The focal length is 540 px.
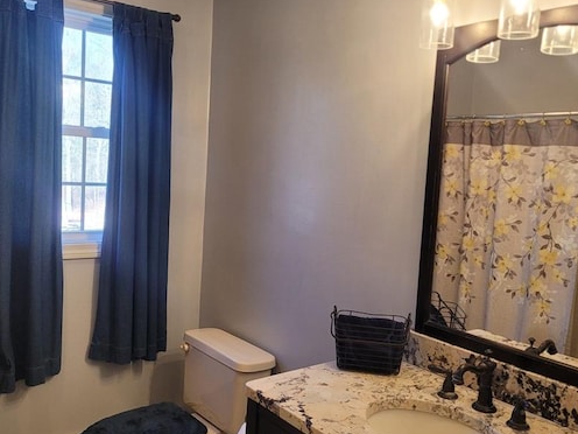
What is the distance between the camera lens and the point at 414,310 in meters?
1.74

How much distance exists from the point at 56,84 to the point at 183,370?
150 cm

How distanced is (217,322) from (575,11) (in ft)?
6.54

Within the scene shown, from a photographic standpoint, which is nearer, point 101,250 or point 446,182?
point 446,182

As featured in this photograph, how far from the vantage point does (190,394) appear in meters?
2.39

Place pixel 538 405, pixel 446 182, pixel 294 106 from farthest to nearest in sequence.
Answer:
pixel 294 106
pixel 446 182
pixel 538 405

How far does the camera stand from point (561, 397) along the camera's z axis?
1341mm

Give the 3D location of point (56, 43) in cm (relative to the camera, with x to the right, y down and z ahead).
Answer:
(-93, -70, 218)

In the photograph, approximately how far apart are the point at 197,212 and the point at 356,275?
3.62ft

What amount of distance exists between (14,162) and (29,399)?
3.36ft

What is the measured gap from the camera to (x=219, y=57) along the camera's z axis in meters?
2.62

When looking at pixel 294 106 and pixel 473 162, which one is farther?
pixel 294 106

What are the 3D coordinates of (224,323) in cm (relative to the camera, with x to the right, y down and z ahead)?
(-31, 52, 260)

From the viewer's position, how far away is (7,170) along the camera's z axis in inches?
82.6

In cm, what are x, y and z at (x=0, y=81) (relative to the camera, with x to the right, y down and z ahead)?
(-110, -52, 206)

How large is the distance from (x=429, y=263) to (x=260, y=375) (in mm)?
889

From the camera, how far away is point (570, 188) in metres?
1.35

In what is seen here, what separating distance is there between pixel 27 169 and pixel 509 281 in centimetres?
183

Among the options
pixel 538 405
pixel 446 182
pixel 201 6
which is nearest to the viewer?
pixel 538 405

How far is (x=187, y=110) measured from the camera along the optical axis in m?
2.64

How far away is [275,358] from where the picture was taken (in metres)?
2.27

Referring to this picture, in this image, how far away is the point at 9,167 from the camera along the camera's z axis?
210 cm

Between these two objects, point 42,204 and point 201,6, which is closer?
point 42,204
